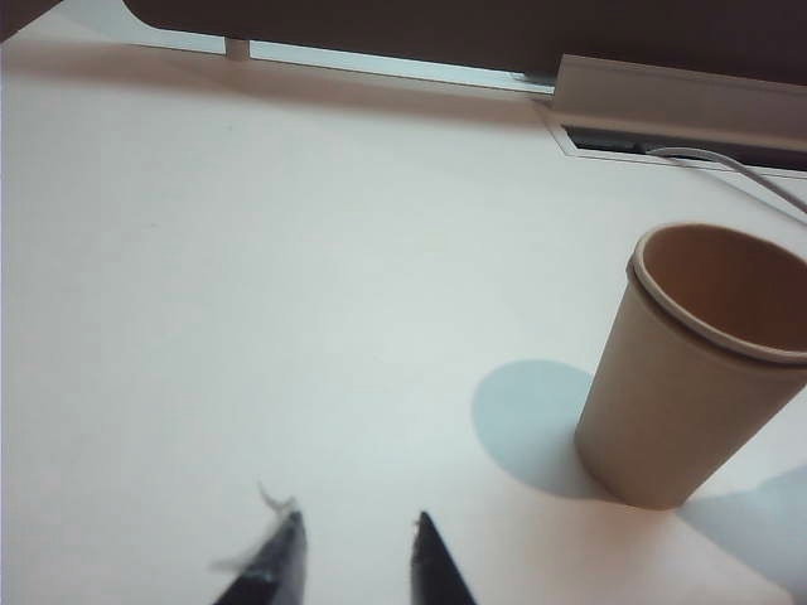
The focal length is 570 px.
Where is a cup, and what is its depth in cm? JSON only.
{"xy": [704, 356], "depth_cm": 17.6}
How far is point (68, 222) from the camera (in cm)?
33.0
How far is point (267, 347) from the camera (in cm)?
27.7
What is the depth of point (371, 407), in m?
0.257
